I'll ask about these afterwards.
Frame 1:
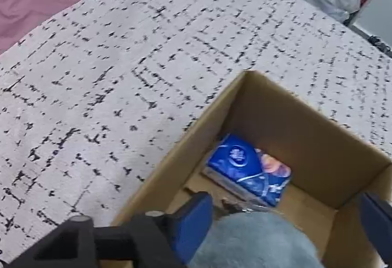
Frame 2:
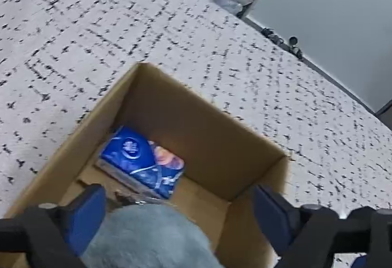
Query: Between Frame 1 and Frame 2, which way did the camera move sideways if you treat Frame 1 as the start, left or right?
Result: right
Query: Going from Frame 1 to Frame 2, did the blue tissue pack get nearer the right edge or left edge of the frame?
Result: left edge
